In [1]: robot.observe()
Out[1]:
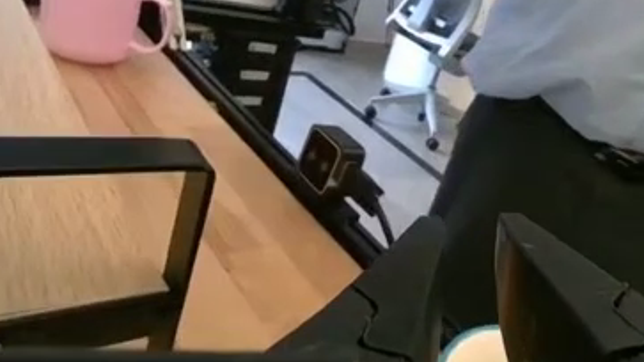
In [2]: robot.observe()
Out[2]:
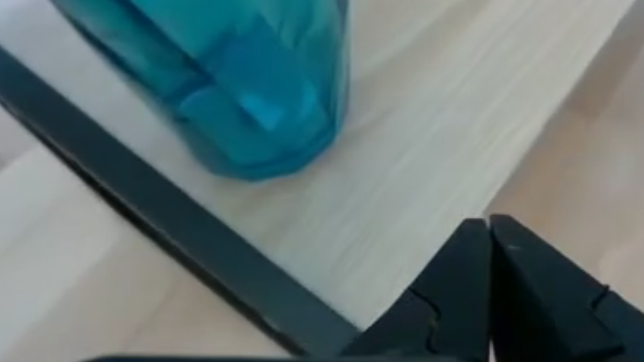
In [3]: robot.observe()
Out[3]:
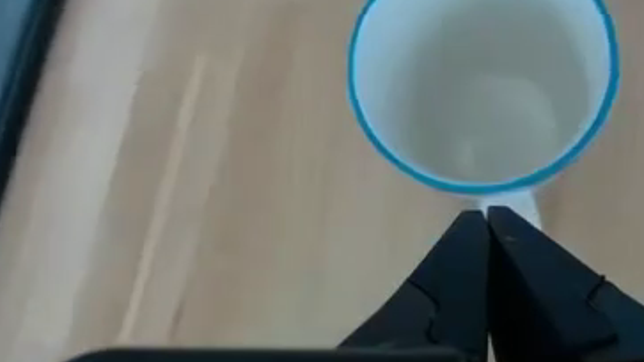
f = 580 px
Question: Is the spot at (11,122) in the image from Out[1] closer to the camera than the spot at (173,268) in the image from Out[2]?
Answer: Yes

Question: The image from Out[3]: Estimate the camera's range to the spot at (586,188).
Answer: Approximately 38.5 cm

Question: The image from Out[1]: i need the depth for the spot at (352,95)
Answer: Approximately 341.8 cm

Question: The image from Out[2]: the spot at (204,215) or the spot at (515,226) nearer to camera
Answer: The spot at (515,226)

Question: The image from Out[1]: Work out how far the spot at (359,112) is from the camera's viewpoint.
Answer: Approximately 325.8 cm

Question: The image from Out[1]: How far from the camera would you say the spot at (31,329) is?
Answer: Approximately 12.8 cm

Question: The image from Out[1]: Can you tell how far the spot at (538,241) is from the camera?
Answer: Approximately 8.8 cm

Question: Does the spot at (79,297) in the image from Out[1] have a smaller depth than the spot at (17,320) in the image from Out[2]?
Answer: Yes

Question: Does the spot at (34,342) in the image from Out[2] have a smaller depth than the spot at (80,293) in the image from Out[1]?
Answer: No

